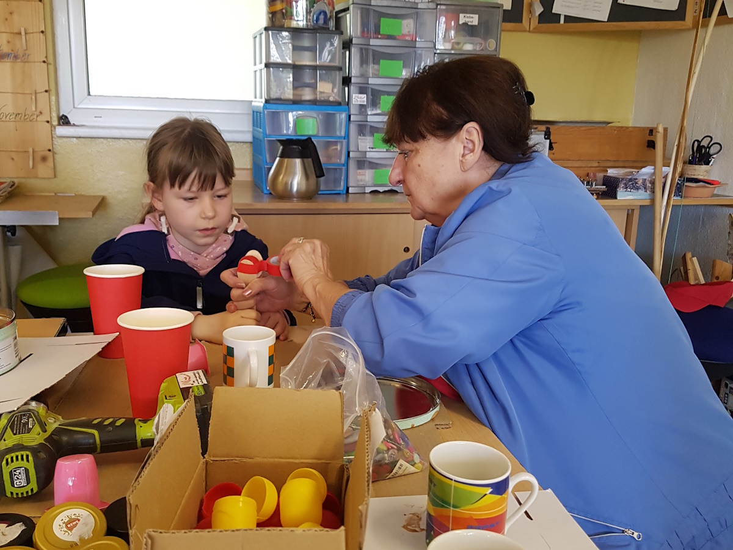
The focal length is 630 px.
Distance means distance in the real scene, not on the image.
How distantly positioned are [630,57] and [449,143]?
273 cm

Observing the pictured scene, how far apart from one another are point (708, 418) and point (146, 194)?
1.41 m

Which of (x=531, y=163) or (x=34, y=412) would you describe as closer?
(x=34, y=412)

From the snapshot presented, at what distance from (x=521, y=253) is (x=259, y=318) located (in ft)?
1.93

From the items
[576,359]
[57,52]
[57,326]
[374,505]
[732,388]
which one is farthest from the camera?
[57,52]

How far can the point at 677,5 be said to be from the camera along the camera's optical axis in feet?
9.71

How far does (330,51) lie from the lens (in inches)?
104

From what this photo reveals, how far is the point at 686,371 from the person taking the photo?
41.9 inches

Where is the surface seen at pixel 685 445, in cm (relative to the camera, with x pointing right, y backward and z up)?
(53, -104, -28)

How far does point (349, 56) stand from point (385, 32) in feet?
0.58

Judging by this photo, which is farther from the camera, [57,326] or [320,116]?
[320,116]

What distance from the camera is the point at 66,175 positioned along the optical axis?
2.95 metres

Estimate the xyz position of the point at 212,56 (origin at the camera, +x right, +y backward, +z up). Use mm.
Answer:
(-743, -3057, 1052)

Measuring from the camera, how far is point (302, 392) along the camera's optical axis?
0.66m

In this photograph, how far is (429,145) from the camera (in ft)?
3.65

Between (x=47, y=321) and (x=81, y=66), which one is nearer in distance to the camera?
(x=47, y=321)

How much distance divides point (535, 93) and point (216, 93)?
163cm

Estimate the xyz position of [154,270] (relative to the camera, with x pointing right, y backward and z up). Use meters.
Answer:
(-0.54, -1.63, 0.01)

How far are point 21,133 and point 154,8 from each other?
831 mm

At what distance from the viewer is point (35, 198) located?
2703 millimetres

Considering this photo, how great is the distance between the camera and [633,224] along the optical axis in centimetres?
281

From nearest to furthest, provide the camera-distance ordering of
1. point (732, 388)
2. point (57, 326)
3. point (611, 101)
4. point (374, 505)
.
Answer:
point (374, 505)
point (57, 326)
point (732, 388)
point (611, 101)

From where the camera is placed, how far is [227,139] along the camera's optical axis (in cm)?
307
